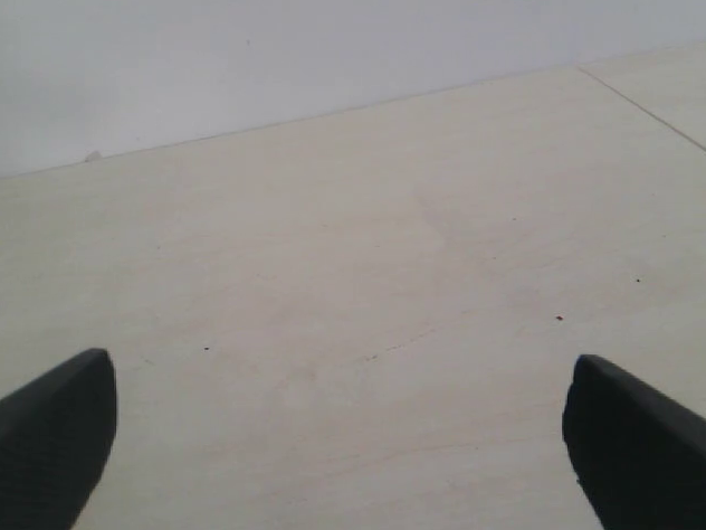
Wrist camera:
Tell me: the spot at (63, 338) or the spot at (526, 152), which is nearer the camera?
The spot at (63, 338).
From where this photo was taken, how far away is the spot at (550, 257)? Round it. Spell it out.
Forty centimetres.
Is the spot at (544, 516) nearer the camera than the spot at (178, 481), or is it the reverse?
The spot at (544, 516).
From where this photo was taken, how far away is the spot at (406, 220)? Round it. Spell it out.
Forty-six centimetres.
Using depth, how far is the spot at (544, 516) from the spot at (178, 481)? Round it. Spell it out.
Eighteen centimetres.
please estimate depth for the spot at (312, 431)
Round it. Spell it out.
Thirty-one centimetres.
